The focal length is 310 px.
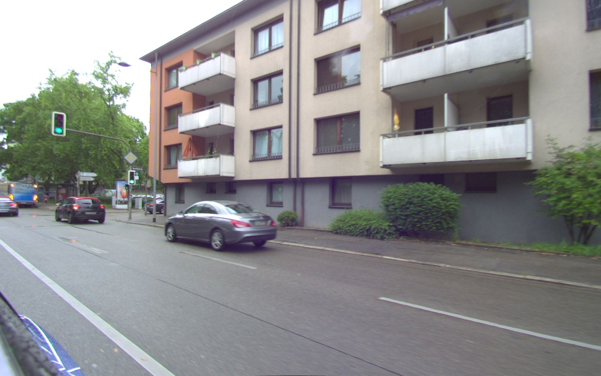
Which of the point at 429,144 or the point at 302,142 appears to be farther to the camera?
the point at 302,142

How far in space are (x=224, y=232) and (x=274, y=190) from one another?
27.5 ft

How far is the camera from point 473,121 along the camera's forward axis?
11.3m

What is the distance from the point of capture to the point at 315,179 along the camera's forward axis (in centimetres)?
1476

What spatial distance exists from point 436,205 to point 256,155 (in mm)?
10233

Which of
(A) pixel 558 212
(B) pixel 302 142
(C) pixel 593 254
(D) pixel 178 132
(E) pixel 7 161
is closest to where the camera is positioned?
(C) pixel 593 254

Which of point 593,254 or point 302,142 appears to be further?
point 302,142

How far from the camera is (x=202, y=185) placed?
20287mm

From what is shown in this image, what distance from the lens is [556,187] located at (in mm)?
8365

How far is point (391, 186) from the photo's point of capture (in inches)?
492

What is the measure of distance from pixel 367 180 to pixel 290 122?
15.8 feet

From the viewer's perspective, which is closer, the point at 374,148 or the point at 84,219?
the point at 374,148

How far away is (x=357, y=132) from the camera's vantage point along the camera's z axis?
13442 mm

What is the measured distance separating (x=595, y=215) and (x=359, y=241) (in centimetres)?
653

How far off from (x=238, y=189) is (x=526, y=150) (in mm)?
13609

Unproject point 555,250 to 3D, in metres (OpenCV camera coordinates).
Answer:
(6.86, 1.63, 8.25)

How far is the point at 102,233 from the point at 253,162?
7651mm

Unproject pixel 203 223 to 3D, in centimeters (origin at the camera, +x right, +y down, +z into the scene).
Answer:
(-277, 106, 933)

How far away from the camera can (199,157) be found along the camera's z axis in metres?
20.9

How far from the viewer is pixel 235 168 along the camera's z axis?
17.7m

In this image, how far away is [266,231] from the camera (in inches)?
332

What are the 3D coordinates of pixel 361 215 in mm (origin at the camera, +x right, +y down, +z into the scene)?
(2482, 1048, 11881)

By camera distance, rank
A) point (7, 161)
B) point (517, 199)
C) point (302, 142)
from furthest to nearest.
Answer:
point (7, 161) > point (302, 142) > point (517, 199)
